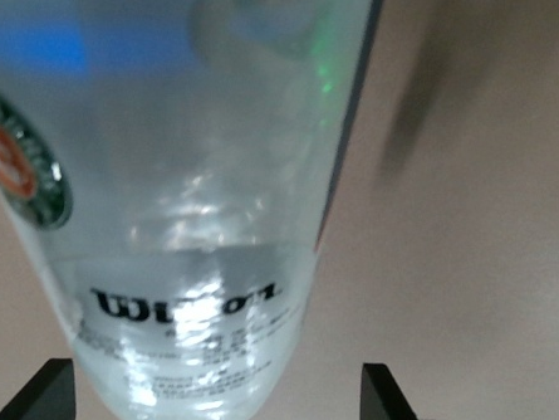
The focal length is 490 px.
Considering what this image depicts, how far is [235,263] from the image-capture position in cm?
8.3

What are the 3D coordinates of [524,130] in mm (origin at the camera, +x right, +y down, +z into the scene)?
(78, -26, 160)

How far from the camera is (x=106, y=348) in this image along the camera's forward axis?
0.104 m

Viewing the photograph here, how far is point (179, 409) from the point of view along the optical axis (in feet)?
0.404

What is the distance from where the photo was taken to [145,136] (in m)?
0.062

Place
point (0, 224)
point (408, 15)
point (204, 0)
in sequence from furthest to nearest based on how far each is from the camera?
1. point (0, 224)
2. point (408, 15)
3. point (204, 0)

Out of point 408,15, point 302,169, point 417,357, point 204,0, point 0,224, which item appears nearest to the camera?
point 204,0

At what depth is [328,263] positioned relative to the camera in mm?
206

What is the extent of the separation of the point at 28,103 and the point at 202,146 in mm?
22

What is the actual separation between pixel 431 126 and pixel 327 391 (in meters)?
0.210

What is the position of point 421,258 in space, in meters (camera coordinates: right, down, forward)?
(0.059, 0.020, 0.209)

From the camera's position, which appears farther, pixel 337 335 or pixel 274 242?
pixel 337 335

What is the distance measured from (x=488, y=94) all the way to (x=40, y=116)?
13.1 centimetres

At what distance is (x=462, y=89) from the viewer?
0.146 meters

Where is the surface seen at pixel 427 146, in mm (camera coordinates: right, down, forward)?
(48, -21, 162)

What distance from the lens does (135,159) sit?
2.53 inches

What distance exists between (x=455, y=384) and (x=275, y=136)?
29.7 centimetres

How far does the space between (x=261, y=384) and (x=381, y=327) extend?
138 millimetres

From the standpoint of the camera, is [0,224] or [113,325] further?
[0,224]

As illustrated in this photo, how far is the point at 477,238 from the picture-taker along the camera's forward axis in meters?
0.201

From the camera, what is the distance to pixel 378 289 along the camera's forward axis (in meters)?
0.225

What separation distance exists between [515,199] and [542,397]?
227 millimetres

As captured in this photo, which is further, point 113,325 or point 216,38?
point 113,325
